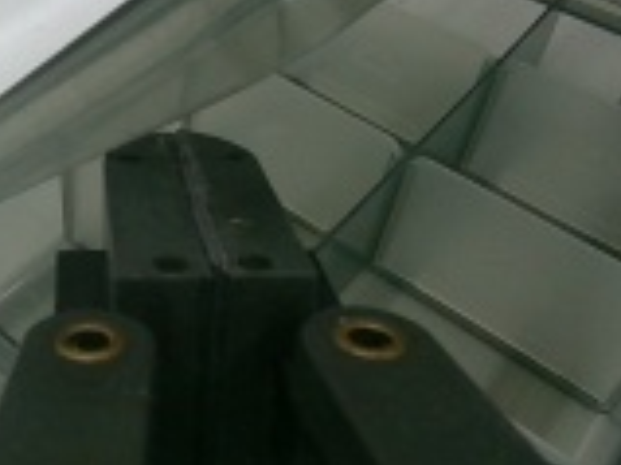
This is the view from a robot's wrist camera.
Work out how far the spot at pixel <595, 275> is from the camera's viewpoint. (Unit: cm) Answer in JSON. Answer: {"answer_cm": 19.5}
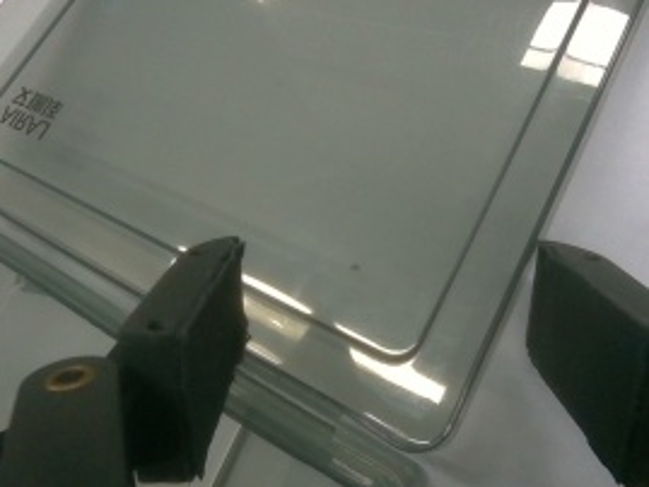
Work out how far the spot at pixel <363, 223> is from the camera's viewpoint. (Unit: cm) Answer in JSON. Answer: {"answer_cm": 14.1}
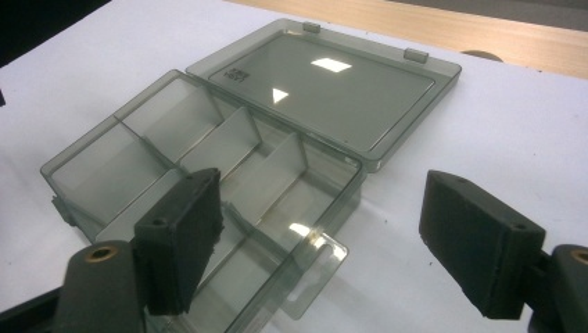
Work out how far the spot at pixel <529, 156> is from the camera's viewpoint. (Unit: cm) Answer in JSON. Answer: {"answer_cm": 19.5}
